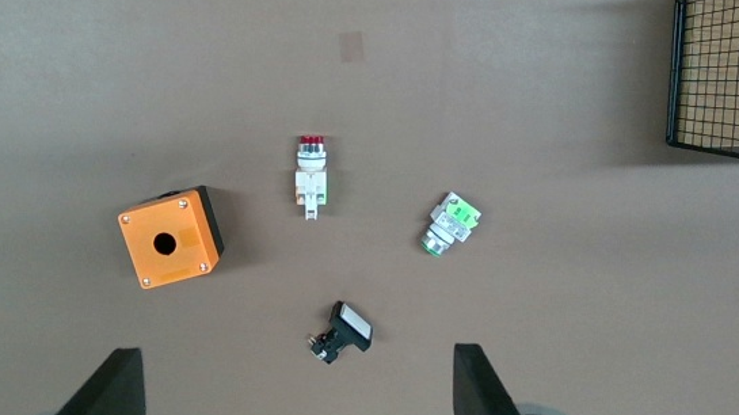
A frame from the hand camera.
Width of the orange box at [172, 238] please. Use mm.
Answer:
86
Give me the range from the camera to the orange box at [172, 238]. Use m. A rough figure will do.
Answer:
0.51
